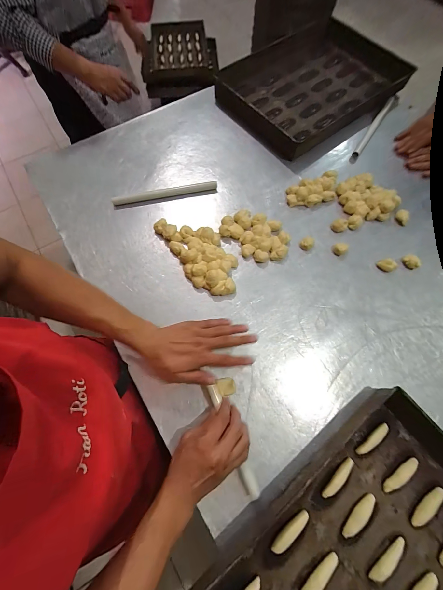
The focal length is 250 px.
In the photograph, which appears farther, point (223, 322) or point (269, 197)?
point (269, 197)

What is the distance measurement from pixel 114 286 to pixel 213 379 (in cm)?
29.9

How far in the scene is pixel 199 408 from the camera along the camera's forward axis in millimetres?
492

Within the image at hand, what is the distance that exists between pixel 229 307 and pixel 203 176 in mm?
378

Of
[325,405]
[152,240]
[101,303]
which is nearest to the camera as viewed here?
[101,303]

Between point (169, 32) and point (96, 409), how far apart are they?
8.761 ft

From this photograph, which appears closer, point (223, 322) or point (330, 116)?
point (223, 322)

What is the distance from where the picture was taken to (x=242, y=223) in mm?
615

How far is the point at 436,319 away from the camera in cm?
57.4

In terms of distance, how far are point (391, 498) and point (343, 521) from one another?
0.308 feet

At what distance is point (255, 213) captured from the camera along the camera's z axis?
26.14 inches

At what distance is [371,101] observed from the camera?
2.457 ft

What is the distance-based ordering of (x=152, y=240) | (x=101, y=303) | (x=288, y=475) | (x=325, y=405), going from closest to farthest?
1. (x=101, y=303)
2. (x=288, y=475)
3. (x=325, y=405)
4. (x=152, y=240)

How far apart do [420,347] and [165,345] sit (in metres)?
0.534

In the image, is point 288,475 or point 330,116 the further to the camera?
point 330,116

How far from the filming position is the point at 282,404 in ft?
1.674

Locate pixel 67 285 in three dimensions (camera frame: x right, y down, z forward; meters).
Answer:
(-0.233, -0.015, 0.378)

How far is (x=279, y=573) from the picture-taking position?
42.1 centimetres

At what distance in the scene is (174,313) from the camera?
550 millimetres

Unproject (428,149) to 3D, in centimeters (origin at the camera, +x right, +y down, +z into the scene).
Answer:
(56.5, -40.2, 69.1)

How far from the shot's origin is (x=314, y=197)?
25.82 inches

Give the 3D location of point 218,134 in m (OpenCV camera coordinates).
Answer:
(-0.011, -0.486, 0.745)

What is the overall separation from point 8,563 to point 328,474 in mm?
464
